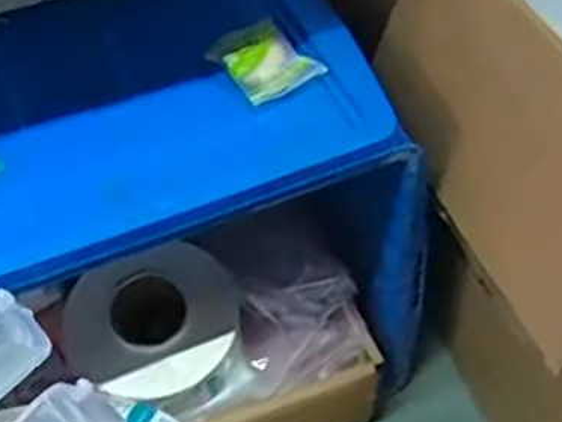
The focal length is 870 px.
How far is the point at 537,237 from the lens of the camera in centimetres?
64.8

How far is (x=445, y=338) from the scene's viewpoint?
1073mm

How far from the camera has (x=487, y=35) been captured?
0.628 meters

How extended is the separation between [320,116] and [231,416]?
1.153ft

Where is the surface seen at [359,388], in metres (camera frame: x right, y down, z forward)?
(0.082, 0.186, 0.922)

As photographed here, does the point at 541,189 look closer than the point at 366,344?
Yes

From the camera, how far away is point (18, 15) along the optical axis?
0.859m

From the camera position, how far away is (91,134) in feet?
2.458

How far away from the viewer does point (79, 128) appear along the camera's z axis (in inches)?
29.80

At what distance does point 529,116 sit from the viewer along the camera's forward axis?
617 millimetres

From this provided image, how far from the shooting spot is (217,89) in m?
0.763

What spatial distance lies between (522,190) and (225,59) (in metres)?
0.290

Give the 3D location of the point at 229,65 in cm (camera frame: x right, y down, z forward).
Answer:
(-4.6, -13.1, 77.8)

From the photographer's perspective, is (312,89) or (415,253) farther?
(415,253)

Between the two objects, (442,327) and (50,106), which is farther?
(442,327)

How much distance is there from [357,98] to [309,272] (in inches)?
10.86

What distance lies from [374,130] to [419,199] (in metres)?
0.099

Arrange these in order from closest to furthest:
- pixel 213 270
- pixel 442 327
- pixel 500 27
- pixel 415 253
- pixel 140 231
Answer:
pixel 500 27 → pixel 140 231 → pixel 415 253 → pixel 213 270 → pixel 442 327

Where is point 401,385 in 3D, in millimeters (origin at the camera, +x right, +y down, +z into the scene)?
(144, 208, 1048)

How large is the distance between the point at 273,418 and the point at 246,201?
0.297m

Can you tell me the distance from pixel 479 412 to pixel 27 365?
77.2 centimetres

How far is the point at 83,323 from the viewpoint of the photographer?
3.058ft

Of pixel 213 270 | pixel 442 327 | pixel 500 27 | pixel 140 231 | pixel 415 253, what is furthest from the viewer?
pixel 442 327
